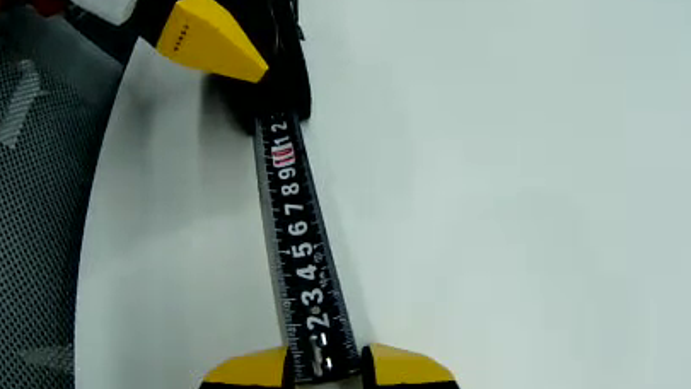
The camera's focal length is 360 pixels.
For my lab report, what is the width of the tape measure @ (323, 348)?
23 mm
